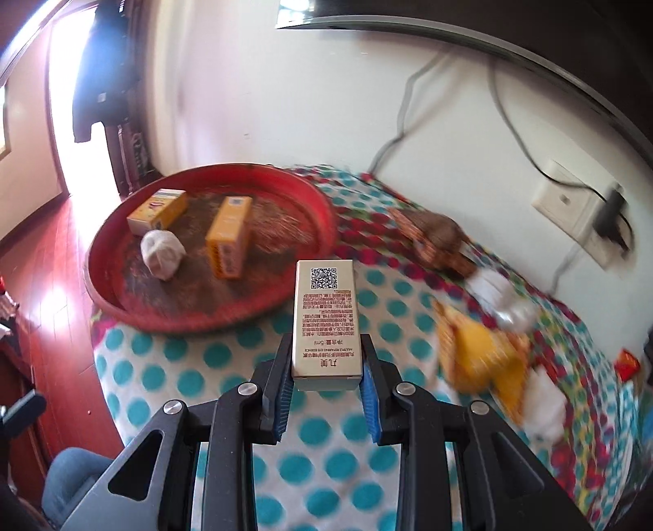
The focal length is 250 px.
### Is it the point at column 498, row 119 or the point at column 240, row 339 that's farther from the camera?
The point at column 498, row 119

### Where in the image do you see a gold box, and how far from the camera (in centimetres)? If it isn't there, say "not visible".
column 327, row 319, 10.8 cm

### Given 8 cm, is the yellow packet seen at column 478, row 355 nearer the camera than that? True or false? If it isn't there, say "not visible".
False

